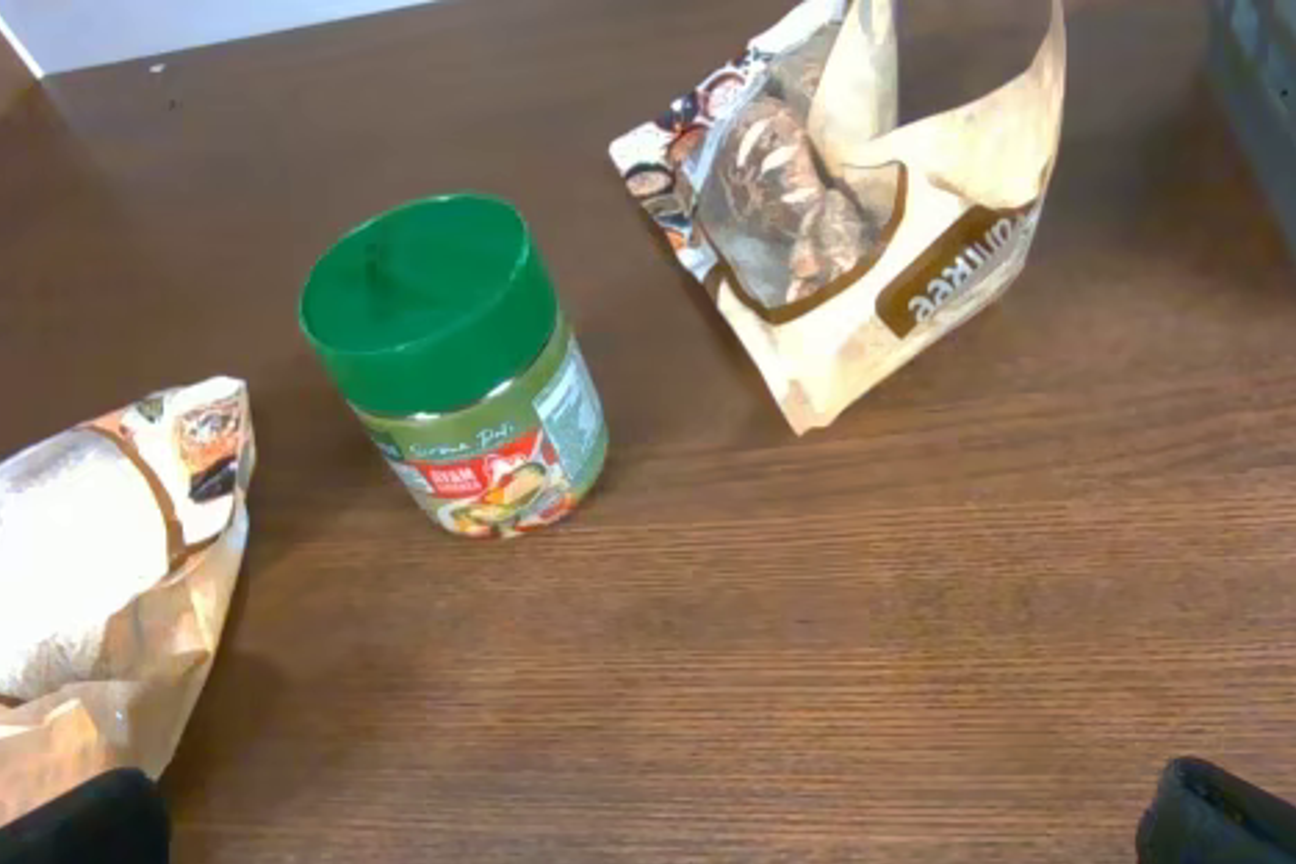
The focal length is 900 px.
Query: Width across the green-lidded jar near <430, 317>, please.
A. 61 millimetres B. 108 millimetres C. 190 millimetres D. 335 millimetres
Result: A
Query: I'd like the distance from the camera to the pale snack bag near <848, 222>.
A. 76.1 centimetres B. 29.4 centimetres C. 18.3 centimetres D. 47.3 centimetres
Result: B
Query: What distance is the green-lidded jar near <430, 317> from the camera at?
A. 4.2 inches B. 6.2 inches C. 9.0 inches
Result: C
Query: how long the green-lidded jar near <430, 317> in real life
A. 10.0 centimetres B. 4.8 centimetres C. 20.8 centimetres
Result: A
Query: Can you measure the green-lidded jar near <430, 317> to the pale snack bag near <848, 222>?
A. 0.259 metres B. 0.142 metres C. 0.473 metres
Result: B
